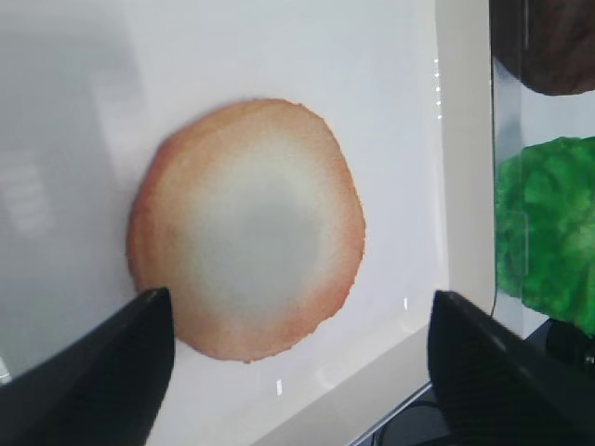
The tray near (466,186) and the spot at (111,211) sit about 17.9 cm from each other.
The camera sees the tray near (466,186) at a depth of 24.4 cm.
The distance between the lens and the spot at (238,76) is 16.6 cm.
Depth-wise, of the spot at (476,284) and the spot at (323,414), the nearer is the spot at (323,414).
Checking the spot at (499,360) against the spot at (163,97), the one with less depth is the spot at (499,360).
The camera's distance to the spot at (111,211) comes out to 14.7 cm.
